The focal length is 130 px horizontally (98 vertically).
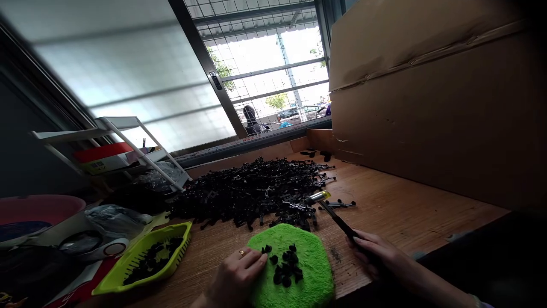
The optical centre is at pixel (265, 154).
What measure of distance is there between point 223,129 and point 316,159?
0.655 metres

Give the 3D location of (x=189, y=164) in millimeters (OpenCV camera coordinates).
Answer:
(-502, 84, 890)

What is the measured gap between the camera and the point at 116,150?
1.890 ft

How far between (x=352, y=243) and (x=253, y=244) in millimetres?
223

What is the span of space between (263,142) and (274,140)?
8.0 cm

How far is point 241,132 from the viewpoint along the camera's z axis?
2.981 feet

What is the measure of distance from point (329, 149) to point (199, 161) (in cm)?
83.0

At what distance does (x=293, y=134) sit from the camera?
0.966m

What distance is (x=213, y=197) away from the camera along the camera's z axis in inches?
21.13

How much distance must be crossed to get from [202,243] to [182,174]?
1.854ft

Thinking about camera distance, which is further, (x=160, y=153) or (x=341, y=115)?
(x=160, y=153)

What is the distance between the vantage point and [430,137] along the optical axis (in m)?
0.387

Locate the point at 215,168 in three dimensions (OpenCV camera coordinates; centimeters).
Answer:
(-34.1, 12.5, 93.1)

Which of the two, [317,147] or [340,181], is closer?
[340,181]

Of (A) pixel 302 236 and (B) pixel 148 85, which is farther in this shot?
(B) pixel 148 85

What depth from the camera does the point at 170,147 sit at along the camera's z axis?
0.941 m

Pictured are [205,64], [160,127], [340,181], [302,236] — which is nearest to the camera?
[302,236]

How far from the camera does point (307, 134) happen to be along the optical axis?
3.264 ft

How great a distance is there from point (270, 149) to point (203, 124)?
507 millimetres

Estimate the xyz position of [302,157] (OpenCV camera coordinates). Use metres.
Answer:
(0.246, 0.020, 0.875)

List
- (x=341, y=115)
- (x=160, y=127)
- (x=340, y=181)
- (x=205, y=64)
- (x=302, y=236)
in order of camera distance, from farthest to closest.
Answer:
1. (x=160, y=127)
2. (x=205, y=64)
3. (x=341, y=115)
4. (x=340, y=181)
5. (x=302, y=236)

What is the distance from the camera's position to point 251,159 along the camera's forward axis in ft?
3.078

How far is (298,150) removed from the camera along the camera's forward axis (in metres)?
1.013
